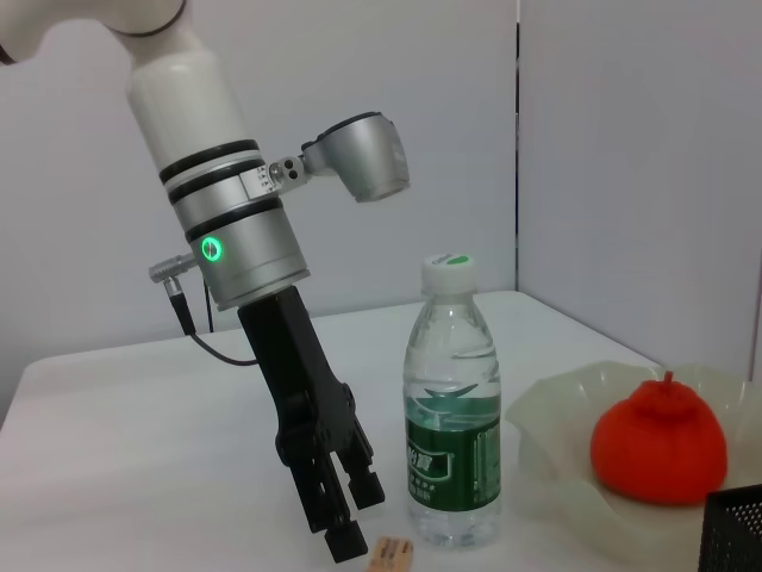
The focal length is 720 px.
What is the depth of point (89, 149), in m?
0.777
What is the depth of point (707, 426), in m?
0.475
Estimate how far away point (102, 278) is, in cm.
81.8
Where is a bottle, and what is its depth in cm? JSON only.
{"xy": [450, 358], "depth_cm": 41.7}
